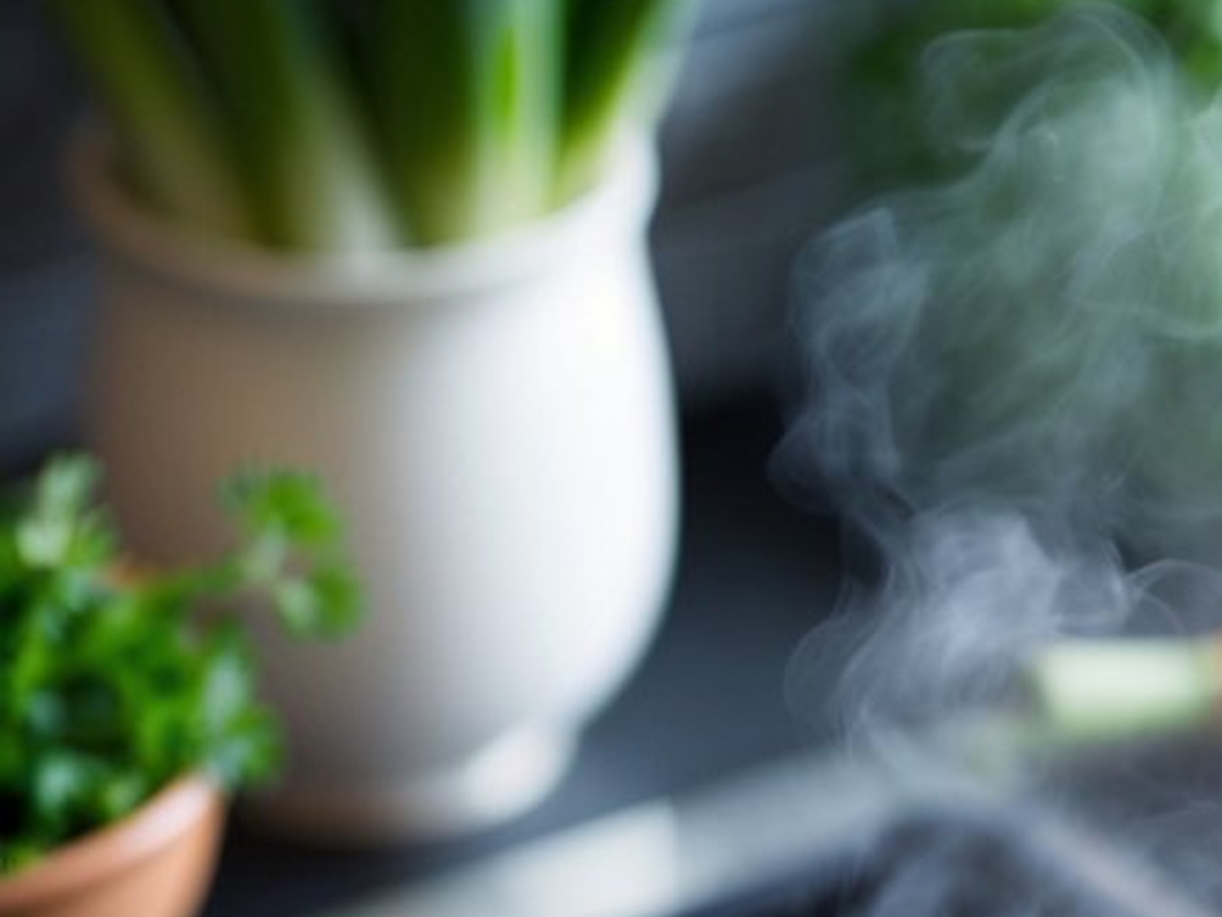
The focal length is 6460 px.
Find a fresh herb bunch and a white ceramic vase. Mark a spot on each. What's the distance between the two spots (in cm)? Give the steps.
Fresh herb bunch: at (1206, 186), depth ≈ 134.3 cm
White ceramic vase: at (424, 483), depth ≈ 124.2 cm
Difference in the image plane ≈ 16.9 cm
Depth difference = 134.3 - 124.2 = 10.1 cm
Straight-line distance = √(difference in the image plane² + depth difference²) = √(16.9² + 10.1²) = 19.7 cm
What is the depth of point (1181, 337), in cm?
134.9
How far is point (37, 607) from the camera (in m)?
1.168
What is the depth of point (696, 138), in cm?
141.5
